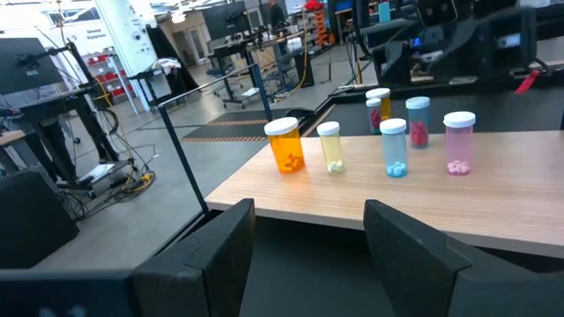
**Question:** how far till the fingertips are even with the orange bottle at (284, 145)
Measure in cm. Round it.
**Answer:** I'd say 26 centimetres.

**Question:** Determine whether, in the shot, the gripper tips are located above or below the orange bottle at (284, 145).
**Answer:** In the shot, the gripper tips are below the orange bottle at (284, 145).

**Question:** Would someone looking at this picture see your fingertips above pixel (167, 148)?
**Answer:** No.

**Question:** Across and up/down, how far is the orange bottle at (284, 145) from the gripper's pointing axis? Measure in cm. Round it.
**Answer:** You'd move 1 centimetre left and 5 centimetres down.

